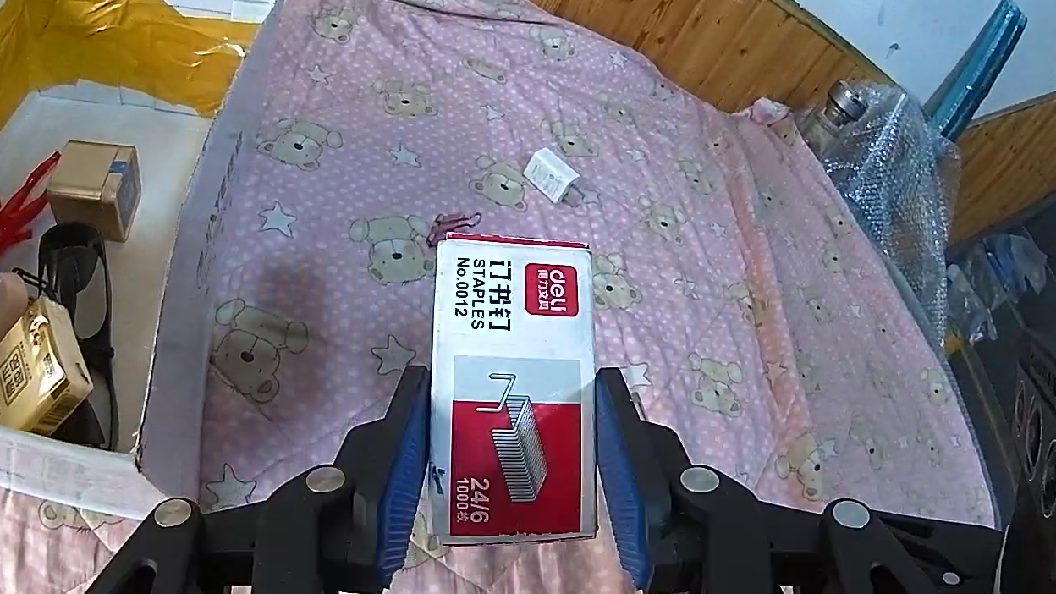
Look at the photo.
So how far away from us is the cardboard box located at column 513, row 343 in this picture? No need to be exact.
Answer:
11 centimeters
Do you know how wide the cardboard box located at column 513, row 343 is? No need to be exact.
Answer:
4 centimeters
